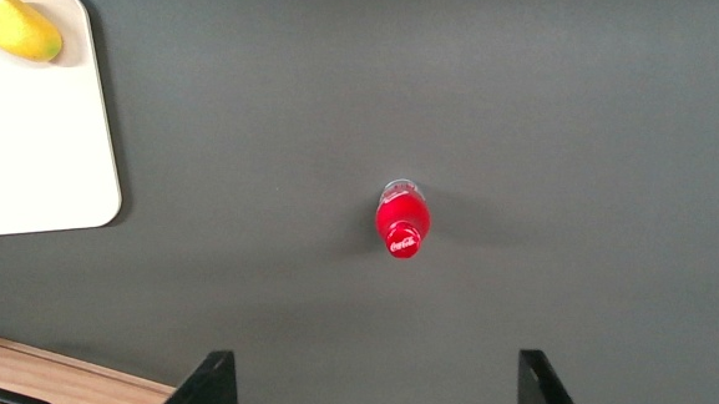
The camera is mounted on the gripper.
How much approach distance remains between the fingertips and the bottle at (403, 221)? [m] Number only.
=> 0.247
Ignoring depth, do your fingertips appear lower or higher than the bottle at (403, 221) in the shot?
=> lower
